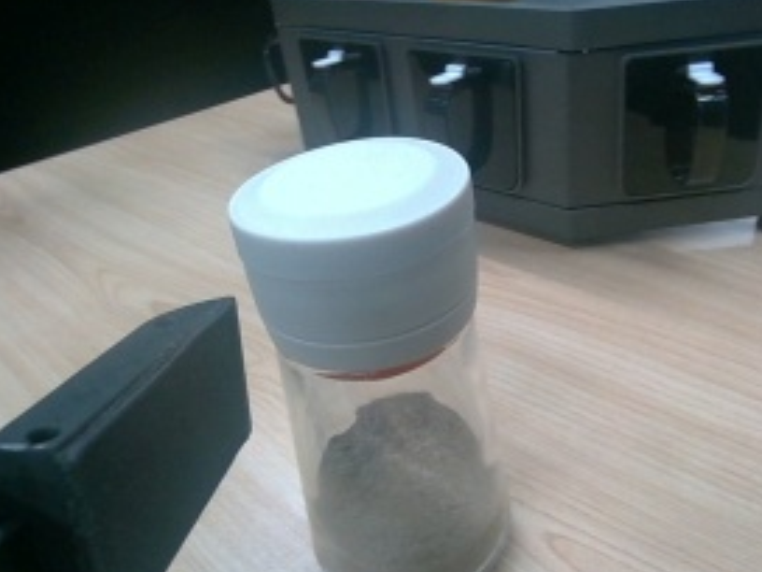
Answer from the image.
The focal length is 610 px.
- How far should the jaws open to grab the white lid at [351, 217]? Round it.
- roughly 5 cm
